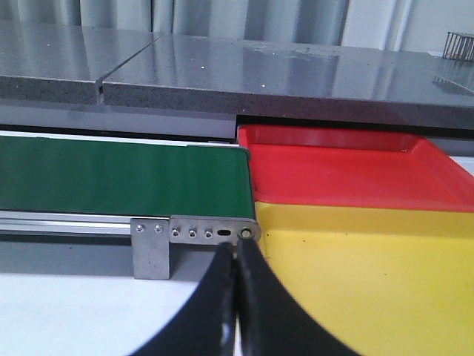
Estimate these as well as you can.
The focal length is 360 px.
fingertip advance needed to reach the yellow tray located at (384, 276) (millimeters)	209
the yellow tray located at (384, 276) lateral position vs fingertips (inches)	right: 5.7
